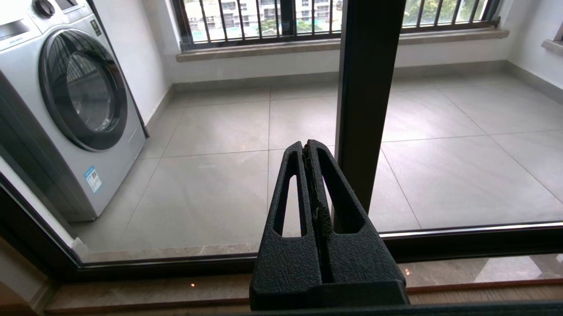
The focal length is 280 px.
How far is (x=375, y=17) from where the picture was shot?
0.482 metres

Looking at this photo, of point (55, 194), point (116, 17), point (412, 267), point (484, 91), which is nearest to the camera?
point (412, 267)

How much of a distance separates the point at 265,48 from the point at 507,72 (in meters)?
1.744

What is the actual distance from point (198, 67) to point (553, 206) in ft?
6.859

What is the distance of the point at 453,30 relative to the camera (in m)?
2.040

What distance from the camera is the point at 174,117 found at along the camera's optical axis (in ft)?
6.047

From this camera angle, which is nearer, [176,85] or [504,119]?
[504,119]

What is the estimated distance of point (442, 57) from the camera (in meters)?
2.018

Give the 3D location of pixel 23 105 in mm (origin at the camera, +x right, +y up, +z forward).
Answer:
(-783, 163, 864)

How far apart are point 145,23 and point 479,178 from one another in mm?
2047

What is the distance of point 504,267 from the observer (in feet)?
2.807

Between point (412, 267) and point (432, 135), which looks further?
point (432, 135)

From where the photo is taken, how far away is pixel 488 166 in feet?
4.344

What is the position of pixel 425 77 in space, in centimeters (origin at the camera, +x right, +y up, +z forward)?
(105.4, 59.3, 203.4)

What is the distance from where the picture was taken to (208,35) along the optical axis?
203.1 cm

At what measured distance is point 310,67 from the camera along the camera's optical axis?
2.031 m

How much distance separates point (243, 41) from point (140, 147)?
3.497ft

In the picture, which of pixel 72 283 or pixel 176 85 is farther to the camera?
pixel 176 85

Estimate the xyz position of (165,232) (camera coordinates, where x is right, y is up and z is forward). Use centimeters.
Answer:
(-47.3, -30.5, 116.9)

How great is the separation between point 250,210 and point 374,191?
1.830 ft

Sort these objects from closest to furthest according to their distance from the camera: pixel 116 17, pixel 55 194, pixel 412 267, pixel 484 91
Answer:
pixel 412 267
pixel 55 194
pixel 116 17
pixel 484 91

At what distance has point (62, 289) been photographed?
962 millimetres

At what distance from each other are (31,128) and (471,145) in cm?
186.7
